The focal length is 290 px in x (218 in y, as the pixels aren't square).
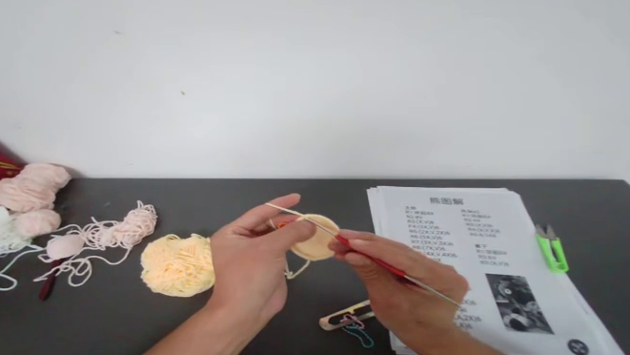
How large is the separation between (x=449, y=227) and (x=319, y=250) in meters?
0.254

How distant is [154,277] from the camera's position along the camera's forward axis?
296 millimetres

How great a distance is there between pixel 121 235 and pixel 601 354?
583 mm

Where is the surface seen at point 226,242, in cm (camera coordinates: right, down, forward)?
(-7.5, 7.4, 23.7)

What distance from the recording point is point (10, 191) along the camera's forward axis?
370mm

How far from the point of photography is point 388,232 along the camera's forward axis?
0.420m

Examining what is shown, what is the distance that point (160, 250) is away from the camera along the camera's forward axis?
0.321 metres

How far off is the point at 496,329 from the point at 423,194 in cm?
25.5

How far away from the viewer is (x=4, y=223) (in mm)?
376

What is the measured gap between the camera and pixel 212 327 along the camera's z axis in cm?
19.6

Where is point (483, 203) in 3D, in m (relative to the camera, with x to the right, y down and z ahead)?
(0.257, 0.057, 0.482)

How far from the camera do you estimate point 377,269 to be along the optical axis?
0.748 feet

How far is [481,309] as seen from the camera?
1.106 feet

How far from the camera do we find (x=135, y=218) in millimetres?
379

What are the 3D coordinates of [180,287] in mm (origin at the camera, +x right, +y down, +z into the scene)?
(-154, 166, 299)
